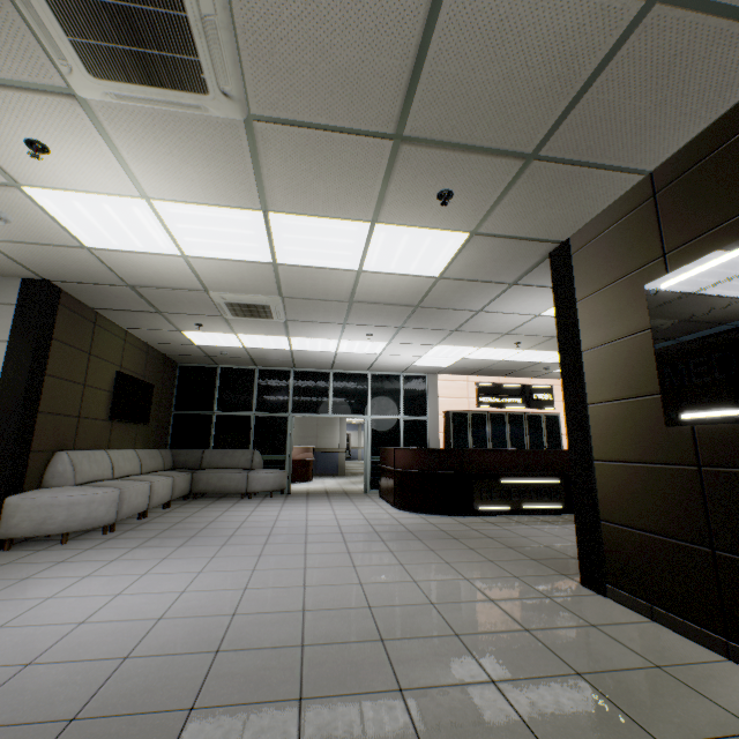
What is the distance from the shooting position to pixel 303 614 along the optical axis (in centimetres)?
270

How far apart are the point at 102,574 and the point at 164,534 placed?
1.66 metres

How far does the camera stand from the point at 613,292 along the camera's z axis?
3162 mm

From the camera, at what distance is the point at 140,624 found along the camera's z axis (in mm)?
2529

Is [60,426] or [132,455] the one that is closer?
[60,426]

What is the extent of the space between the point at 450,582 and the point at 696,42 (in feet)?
13.3

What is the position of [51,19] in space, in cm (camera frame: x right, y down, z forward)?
(-155, -171, 181)

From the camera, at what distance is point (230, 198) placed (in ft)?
10.4

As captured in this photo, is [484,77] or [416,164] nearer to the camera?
[484,77]

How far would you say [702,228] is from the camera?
8.04 feet

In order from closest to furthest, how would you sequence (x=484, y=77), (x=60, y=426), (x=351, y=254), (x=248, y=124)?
(x=484, y=77) → (x=248, y=124) → (x=351, y=254) → (x=60, y=426)

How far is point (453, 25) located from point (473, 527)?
584 cm

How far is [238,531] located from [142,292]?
364cm

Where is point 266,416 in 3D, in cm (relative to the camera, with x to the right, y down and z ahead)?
(-274, 124, 978)

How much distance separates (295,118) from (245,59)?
1.39ft

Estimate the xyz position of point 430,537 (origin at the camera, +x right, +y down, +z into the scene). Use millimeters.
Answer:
(830, 2300, 5059)

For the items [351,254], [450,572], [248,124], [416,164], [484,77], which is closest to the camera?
[484,77]

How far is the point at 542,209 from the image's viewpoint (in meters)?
3.29

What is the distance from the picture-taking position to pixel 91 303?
5602 mm

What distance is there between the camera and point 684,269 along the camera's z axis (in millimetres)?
2510

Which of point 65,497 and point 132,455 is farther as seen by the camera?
point 132,455

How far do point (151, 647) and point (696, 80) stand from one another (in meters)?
4.64

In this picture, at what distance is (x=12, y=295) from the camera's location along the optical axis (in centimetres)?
474
